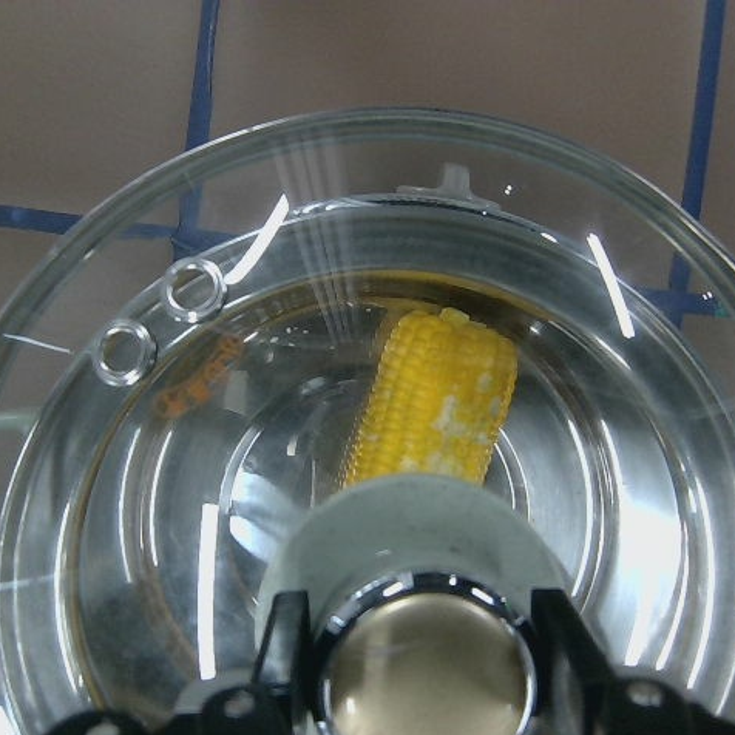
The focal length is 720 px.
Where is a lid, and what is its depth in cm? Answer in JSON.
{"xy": [672, 386], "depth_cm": 20.9}
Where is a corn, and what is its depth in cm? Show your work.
Position in the image: (434, 411)
Edge pixels: (370, 388), (499, 432)
Span in the image = √((499 - 370)² + (432 - 388)²) = 136 px
Real span ≈ 5.0 cm
Depth = focal length · real span / span in the image = 720 · 5.0 / 136 = 26.5 cm
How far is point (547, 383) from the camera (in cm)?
26.9
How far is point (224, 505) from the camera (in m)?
0.266
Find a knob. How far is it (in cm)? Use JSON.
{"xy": [409, 655], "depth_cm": 12.6}
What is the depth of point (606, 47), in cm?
34.0
